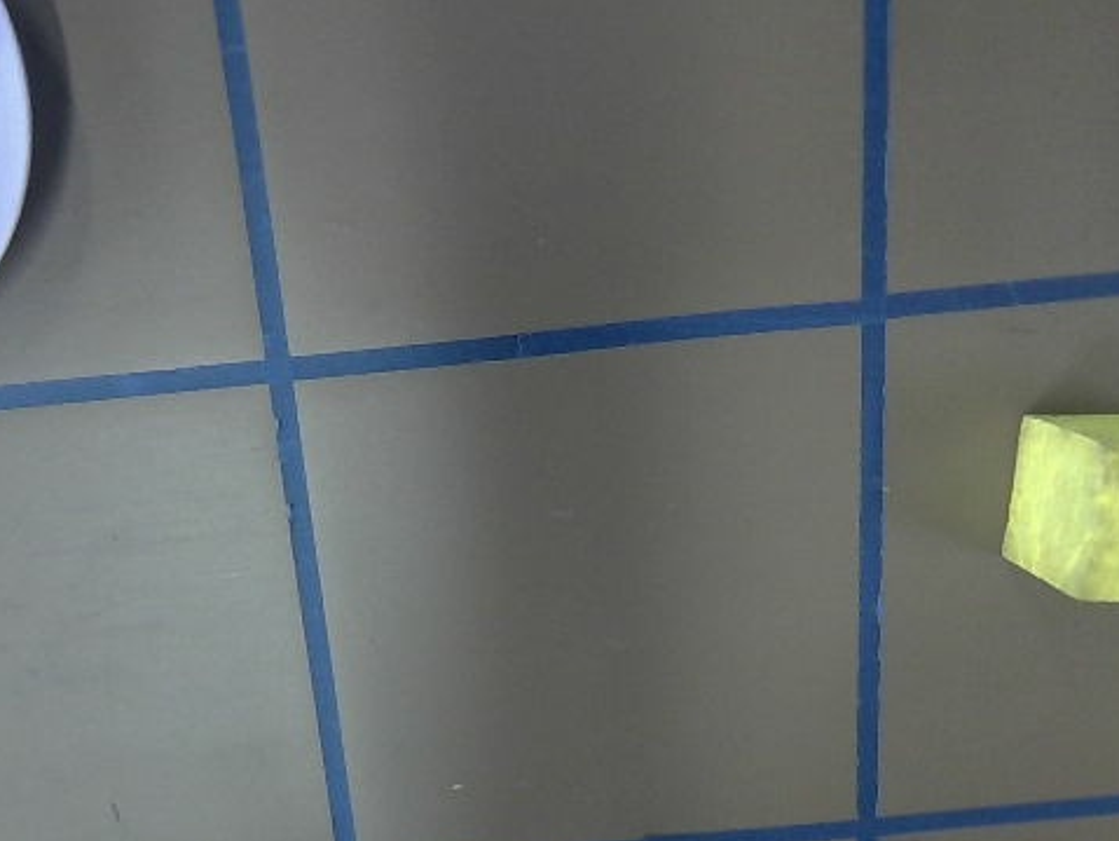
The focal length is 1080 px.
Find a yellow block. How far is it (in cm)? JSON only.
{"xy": [1096, 530], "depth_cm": 39.9}
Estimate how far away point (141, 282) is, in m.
0.43
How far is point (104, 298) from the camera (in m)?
0.43
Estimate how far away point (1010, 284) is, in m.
0.43
